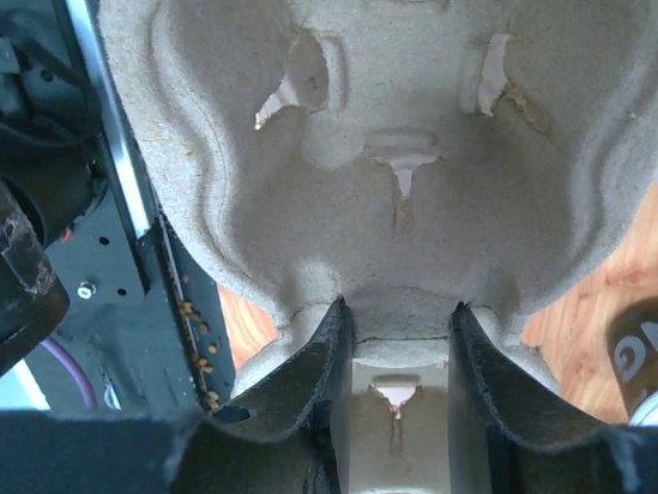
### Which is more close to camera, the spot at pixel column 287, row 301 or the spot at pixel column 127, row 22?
the spot at pixel column 127, row 22

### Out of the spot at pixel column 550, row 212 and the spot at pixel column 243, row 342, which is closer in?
the spot at pixel column 550, row 212

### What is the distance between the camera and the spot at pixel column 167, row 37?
about 3.7 inches

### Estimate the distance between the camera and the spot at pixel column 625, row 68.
about 3.5 inches

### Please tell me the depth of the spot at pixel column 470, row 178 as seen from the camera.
about 5.3 inches

